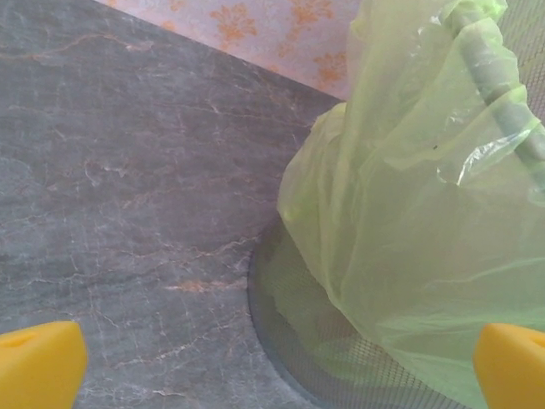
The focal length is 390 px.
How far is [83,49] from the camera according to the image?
0.407 meters

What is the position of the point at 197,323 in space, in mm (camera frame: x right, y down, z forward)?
(-62, 98, 327)

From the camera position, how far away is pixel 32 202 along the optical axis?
31.5cm

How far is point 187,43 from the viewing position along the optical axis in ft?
1.568

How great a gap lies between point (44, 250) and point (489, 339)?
310mm

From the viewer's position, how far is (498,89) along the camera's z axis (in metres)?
0.125

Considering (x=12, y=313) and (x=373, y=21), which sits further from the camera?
(x=12, y=313)

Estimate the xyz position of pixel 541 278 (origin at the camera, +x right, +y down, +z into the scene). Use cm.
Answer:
(8.0, 2.2, 11.6)

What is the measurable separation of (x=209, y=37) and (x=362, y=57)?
343mm

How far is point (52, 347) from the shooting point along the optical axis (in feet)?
0.273

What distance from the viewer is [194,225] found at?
0.367 m

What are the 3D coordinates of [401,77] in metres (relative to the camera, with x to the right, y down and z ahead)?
(0.053, -0.052, 0.159)

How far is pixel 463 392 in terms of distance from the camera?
0.179 metres

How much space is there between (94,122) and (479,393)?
36.6cm

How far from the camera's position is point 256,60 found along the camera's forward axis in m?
0.514

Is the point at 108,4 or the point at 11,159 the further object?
the point at 108,4

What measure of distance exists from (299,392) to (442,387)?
172 mm

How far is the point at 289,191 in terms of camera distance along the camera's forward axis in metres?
0.276

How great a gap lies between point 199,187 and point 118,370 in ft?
0.577

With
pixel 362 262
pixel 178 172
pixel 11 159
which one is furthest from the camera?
pixel 178 172

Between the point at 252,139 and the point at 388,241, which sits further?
the point at 252,139

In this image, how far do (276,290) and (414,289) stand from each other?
0.174 meters

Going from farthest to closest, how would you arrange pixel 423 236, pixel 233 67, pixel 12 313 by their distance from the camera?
pixel 233 67 > pixel 12 313 > pixel 423 236
